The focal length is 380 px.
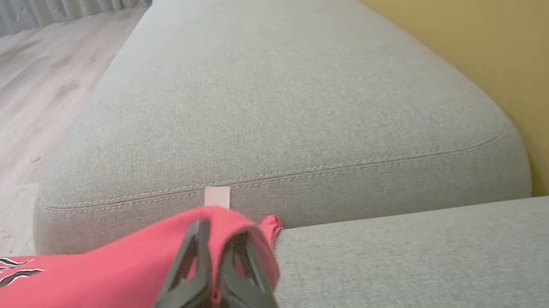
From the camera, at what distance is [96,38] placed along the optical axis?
2493 millimetres

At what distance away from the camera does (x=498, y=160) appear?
412 mm

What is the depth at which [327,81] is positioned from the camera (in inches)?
19.32

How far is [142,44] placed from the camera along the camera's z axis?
0.765m

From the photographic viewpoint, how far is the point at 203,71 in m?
0.555

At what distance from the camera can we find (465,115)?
16.93 inches

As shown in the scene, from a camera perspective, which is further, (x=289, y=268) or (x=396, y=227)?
(x=396, y=227)

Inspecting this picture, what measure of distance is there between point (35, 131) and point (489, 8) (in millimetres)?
1454

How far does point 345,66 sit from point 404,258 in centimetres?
33.7

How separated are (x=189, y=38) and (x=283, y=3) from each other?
0.239 m

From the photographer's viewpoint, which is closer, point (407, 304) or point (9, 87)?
point (407, 304)

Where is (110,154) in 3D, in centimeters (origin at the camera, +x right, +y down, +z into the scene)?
(-18.9, -0.1, 41.5)

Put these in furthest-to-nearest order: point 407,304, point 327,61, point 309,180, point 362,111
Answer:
point 327,61 → point 362,111 → point 309,180 → point 407,304

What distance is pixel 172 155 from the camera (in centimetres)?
40.3

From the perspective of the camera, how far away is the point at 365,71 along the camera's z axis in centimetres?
50.9

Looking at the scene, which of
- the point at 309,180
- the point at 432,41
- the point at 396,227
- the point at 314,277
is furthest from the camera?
the point at 432,41

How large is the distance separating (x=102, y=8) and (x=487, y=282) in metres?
3.695

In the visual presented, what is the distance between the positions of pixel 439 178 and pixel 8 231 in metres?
0.983

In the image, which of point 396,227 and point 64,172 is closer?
point 396,227

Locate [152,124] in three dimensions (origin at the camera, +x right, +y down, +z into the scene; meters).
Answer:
(-0.148, -0.036, 0.448)

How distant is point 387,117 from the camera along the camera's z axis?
421mm

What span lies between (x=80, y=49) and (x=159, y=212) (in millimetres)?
2334

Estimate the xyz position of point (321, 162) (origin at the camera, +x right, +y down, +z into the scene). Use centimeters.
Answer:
(4.6, 1.0, 38.9)
